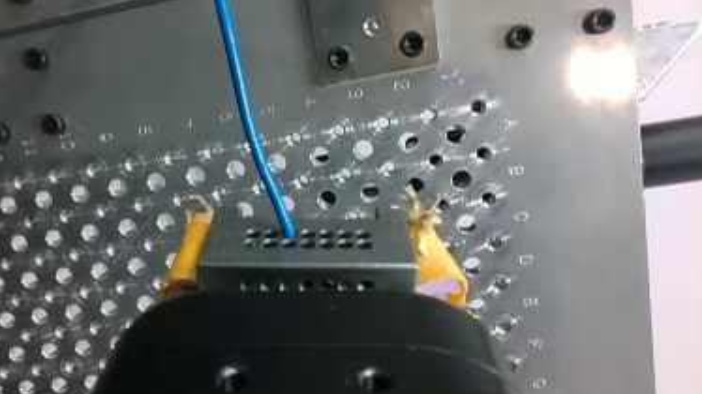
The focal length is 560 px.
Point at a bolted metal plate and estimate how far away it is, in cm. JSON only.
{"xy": [366, 15], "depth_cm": 23.5}
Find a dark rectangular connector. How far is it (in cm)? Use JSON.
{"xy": [305, 257], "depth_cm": 10.6}
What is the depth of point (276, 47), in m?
0.247
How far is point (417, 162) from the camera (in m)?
0.248
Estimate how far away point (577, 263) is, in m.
0.247
